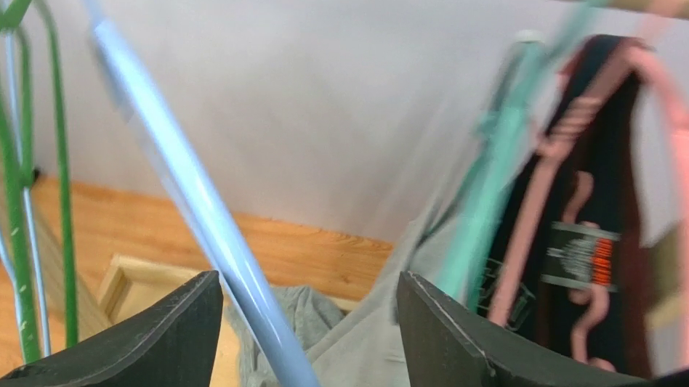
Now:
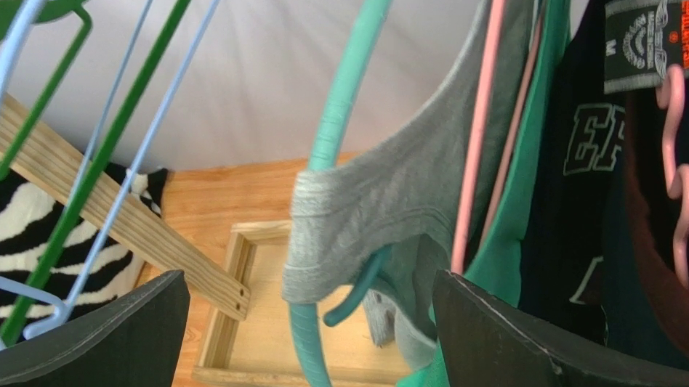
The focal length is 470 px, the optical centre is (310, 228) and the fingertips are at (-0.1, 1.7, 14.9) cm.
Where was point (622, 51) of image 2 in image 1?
[561, 257]
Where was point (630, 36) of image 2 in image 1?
[566, 249]
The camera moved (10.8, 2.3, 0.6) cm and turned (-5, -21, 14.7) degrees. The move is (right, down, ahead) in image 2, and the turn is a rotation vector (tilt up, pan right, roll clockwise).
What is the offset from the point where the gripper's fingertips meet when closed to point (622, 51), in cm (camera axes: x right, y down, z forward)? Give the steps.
Same point in image 1: (561, 257)
Lens distortion: small
Corrected for the turn = (561, 257) rotated by (5, 21, -14.7) degrees = (846, 104)
Parallax in x = 846 - 622 = 224 px
Pixels from centre = 846 - 310 = 536 px
Depth = (focal length * move right - pixels from centre * move ahead) / parallax = (470 * 10.8 - 536 * 0.6) / 224 = (5076 - 321.6) / 224 = 4754.4 / 224 = 21.2 cm
Right of the camera: about 14.2 cm
Down from the camera: about -8.1 cm
Offset = (right, down, depth) - fingertips = (14.2, -8.1, 21.2) - (-0.1, 1.7, 14.9) = (14.3, -9.8, 6.3) cm
If I closed now, would that point be between the fingertips? no
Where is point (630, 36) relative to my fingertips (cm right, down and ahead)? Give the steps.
Same point in image 1: (566, 249)
Lens distortion: small
Corrected for the turn = (566, 249) rotated by (5, 21, -14.7) degrees = (852, 91)
Parallax in x = 852 - 630 = 222 px
Pixels from centre = 852 - 310 = 542 px
Depth = (focal length * move right - pixels from centre * move ahead) / parallax = (470 * 10.8 - 542 * 0.6) / 222 = (5076 - 325.2) / 222 = 4750.8 / 222 = 21.4 cm
Right of the camera: about 14.8 cm
Down from the camera: about -8.9 cm
Offset = (right, down, depth) - fingertips = (14.8, -8.9, 21.4) - (-0.1, 1.7, 14.9) = (14.9, -10.6, 6.5) cm
If I closed now, would that point be between the fingertips? no
